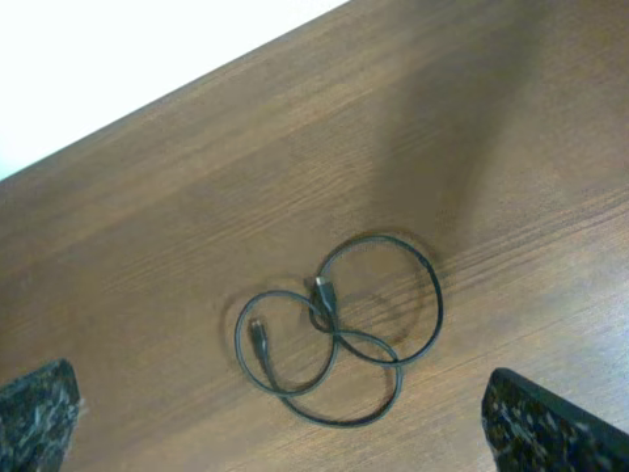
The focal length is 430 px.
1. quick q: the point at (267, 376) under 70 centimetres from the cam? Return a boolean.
True
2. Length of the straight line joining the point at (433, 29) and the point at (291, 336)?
44.2 centimetres.
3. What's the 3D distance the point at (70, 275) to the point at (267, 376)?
29.9 centimetres.
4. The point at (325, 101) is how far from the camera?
56.8 centimetres.
